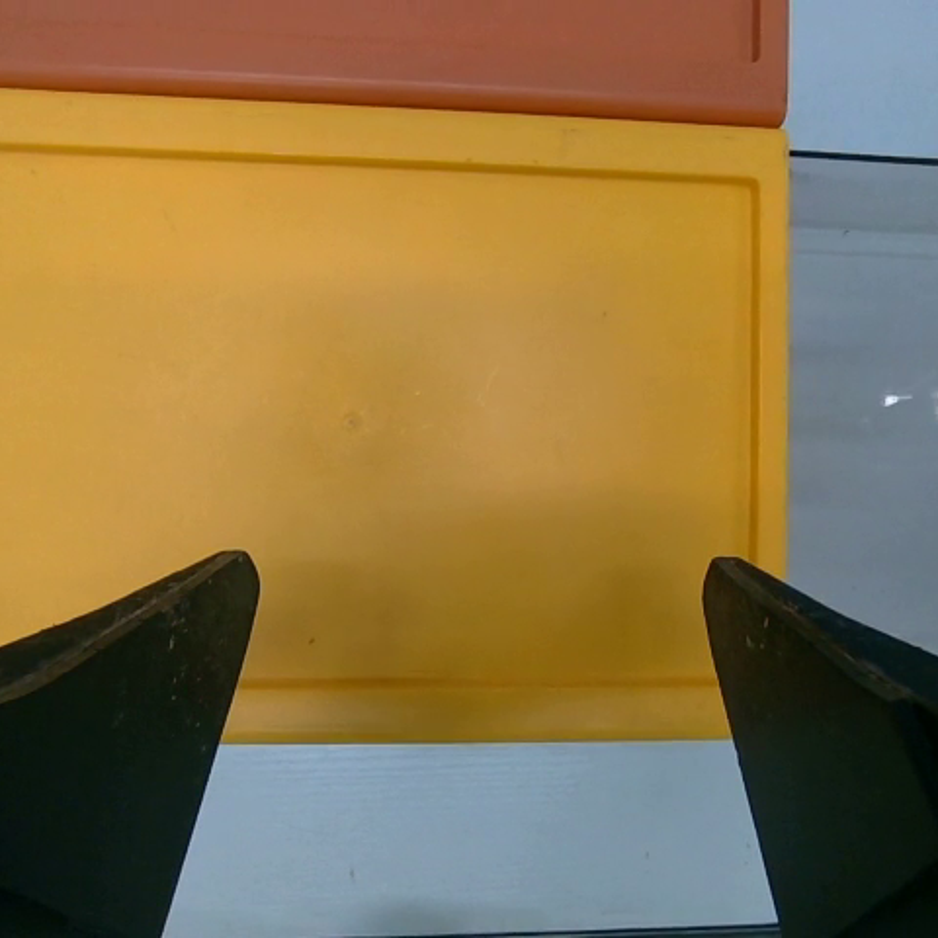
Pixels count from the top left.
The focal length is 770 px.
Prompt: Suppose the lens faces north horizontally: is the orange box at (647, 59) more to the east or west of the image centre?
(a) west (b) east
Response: (b) east

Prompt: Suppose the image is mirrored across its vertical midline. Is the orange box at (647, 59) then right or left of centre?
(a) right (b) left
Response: (b) left

